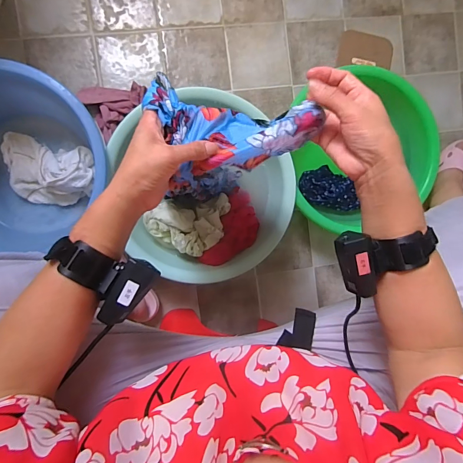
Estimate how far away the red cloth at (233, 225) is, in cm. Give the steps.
Edges: (245, 192), (210, 265)
Real size ≈ 18.1 cm
Apparent size = sqrt((245 - 210)^2 + (265 - 192)^2) = 81 px
Focal length ≈ 340 px
Depth = focal length * real size / apparent size = 340 * 18.1 / 81 = 76.0 cm
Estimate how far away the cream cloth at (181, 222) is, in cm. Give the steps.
Edges: (144, 225), (223, 225)
Real size ≈ 17.1 cm
Apparent size = 223 - 144 = 79 px
Depth = focal length * real size / apparent size = 340 * 17.1 / 79 = 73.6 cm
